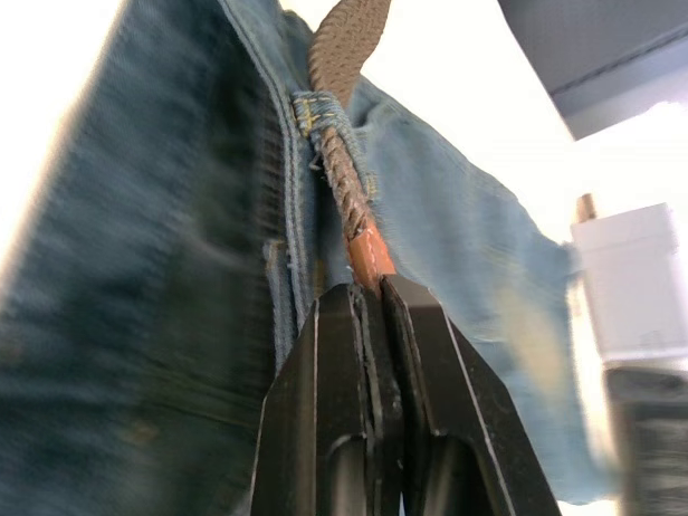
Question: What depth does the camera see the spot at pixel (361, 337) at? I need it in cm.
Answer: 6.9 centimeters.

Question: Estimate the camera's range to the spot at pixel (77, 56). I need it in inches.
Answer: It's about 5.3 inches away.

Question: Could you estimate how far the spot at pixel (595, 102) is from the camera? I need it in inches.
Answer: Its depth is about 33.5 inches.

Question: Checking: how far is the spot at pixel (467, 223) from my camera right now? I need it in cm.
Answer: Its depth is about 31.3 centimeters.

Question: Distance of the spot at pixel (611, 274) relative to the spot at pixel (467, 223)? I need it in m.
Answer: About 0.323 meters.

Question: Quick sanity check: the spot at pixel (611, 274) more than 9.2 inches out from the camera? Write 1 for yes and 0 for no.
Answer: 1

